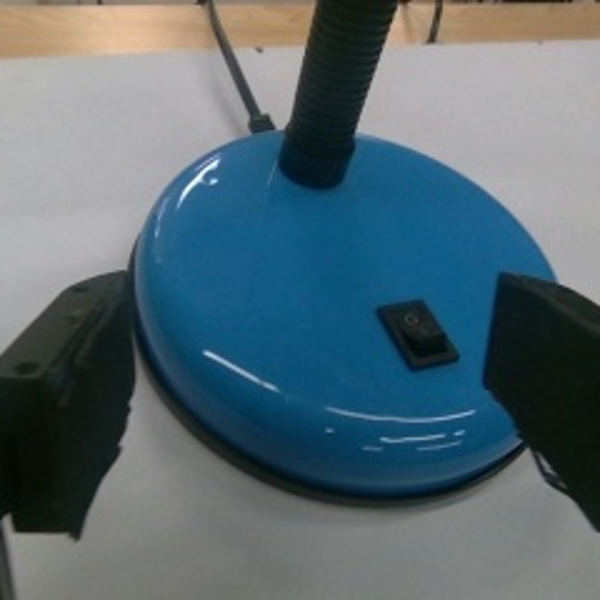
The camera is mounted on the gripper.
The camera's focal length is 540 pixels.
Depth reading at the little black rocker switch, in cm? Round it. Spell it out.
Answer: fifteen centimetres
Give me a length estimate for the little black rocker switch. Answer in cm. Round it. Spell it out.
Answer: two centimetres
